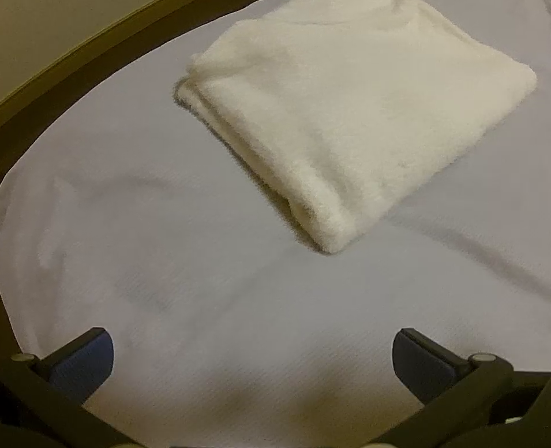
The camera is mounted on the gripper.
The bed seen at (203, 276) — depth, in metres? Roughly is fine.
0.35 m.
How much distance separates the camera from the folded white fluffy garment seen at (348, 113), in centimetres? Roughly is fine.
35 cm.
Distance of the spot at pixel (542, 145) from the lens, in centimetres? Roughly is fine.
40 cm.
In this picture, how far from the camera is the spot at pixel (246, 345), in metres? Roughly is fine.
0.33 m.
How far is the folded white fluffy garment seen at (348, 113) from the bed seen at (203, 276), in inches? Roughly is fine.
7 in.
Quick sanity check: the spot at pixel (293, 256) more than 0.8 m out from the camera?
No.
